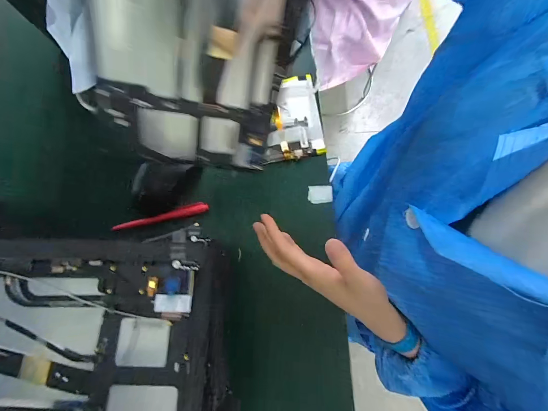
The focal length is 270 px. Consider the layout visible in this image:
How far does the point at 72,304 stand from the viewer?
178 mm

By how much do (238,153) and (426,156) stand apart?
0.19 metres

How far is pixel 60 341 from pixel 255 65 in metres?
0.25

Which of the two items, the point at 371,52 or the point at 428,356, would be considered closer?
the point at 428,356

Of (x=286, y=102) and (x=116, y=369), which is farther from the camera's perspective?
(x=286, y=102)

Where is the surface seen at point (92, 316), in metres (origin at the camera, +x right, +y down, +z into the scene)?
(-0.116, 0.071, 0.174)

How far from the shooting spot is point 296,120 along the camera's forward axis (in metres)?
0.40

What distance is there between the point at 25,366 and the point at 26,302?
1.52 inches

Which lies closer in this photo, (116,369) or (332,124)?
(116,369)

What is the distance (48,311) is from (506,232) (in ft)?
0.98

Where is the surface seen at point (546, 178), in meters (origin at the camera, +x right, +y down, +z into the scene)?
(0.158, -0.016, 0.158)

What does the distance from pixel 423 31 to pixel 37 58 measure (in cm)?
149.8

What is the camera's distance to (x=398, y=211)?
0.28 meters

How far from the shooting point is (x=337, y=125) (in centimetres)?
122.6

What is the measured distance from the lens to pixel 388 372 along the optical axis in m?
0.30

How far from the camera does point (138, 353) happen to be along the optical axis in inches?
6.68

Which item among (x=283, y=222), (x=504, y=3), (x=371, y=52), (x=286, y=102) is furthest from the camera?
(x=371, y=52)

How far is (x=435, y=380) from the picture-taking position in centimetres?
26.1

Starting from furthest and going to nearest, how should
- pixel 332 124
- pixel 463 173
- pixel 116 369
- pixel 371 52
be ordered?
pixel 332 124 > pixel 371 52 > pixel 463 173 > pixel 116 369

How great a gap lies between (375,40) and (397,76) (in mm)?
598

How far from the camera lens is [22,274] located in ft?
0.60

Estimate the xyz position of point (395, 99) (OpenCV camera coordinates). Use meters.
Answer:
(0.564, -0.491, 1.260)

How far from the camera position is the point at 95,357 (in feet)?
0.56
